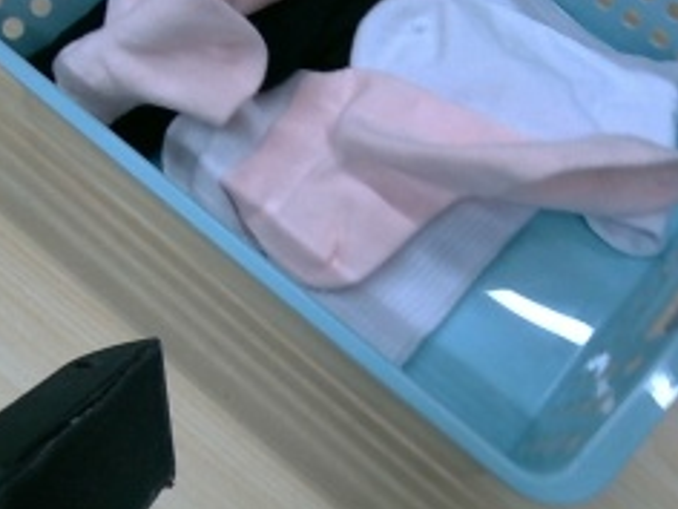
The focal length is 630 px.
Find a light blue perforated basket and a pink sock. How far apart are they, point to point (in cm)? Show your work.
Light blue perforated basket: at (550, 372), depth ≈ 25.1 cm
Pink sock: at (173, 56), depth ≈ 22.7 cm
Gap in the image plane ≈ 18.4 cm
Depth gap = 25.1 − 22.7 = 2.4 cm
Total distance = √(gap in the image plane² + depth gap²) = √(18.4² + 2.4²) = 18.6 cm
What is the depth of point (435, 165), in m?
0.240
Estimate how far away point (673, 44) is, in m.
0.271
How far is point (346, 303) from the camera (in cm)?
25.0
